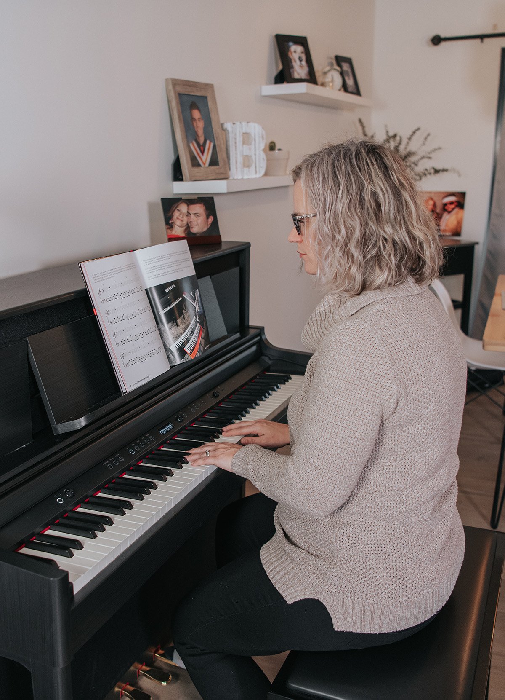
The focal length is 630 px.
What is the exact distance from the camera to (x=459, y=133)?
13.3 ft

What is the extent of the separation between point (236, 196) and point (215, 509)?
1.61m

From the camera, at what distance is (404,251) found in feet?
3.59

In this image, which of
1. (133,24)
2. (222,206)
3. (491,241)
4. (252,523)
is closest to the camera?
(252,523)

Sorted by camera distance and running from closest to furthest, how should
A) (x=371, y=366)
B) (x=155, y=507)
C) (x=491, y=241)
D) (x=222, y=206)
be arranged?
(x=371, y=366)
(x=155, y=507)
(x=222, y=206)
(x=491, y=241)

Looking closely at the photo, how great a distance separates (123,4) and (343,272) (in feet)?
4.33

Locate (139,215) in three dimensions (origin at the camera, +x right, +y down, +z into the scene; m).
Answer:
(-0.38, -0.45, 2.09)

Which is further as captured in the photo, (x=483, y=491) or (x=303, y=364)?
(x=483, y=491)

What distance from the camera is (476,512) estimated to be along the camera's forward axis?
8.43ft

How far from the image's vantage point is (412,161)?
13.8 ft

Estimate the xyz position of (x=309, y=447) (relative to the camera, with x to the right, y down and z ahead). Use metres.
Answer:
(0.09, 0.16, 1.04)

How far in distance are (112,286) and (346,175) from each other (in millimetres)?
575

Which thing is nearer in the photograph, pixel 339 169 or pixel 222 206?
pixel 339 169

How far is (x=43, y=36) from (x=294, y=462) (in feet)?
4.28

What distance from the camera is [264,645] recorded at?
115cm

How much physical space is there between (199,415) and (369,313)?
72cm

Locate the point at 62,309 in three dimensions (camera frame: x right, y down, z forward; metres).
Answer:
(-0.41, -0.09, 1.34)

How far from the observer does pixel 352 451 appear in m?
1.01

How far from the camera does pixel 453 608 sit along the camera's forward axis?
1.22 metres

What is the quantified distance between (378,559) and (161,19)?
1840mm

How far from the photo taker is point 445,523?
115 centimetres

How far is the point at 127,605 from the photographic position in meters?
1.62
